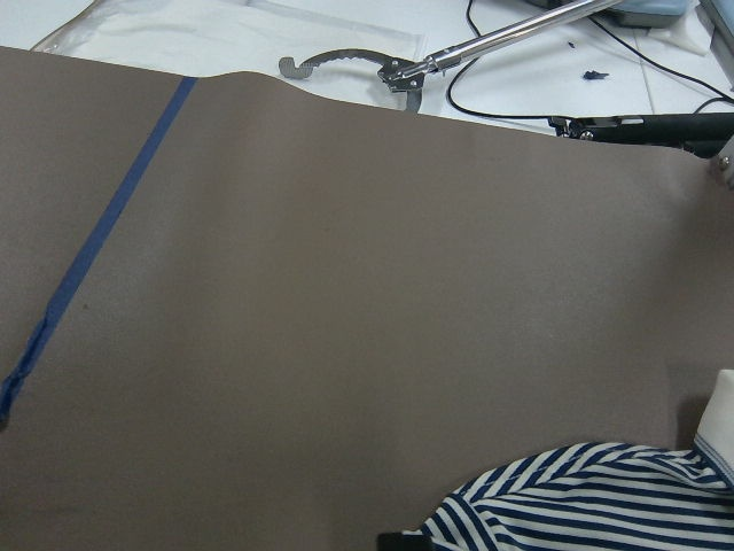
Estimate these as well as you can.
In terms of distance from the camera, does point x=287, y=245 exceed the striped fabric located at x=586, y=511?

Yes.

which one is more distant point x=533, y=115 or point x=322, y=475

That would be point x=533, y=115.

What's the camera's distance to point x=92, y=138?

335 millimeters.

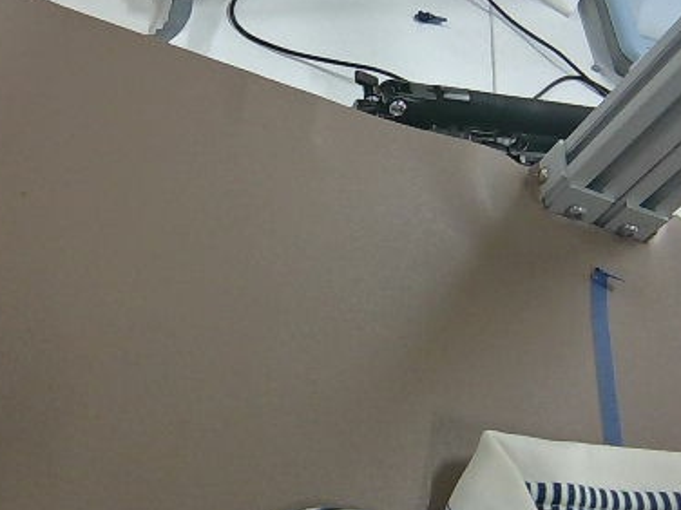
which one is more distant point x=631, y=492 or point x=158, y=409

That would be point x=631, y=492.

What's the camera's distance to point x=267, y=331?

350 millimeters.

